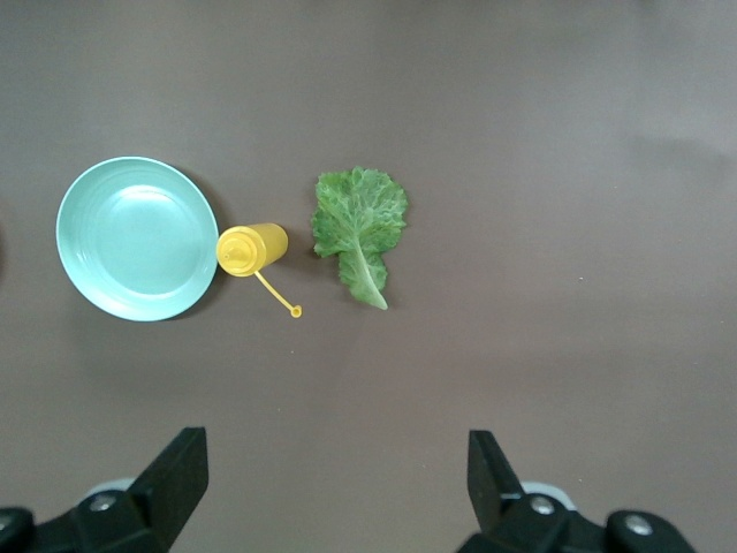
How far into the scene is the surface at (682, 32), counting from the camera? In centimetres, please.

That's 50.9 centimetres.

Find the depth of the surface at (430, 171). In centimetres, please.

It's roughly 54.0 centimetres from the lens.

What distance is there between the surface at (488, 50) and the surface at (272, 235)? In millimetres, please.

About 330 millimetres.

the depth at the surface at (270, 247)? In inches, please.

17.6 inches.

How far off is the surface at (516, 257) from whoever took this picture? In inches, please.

21.8 inches from the camera.

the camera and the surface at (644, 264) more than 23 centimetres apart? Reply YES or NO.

YES

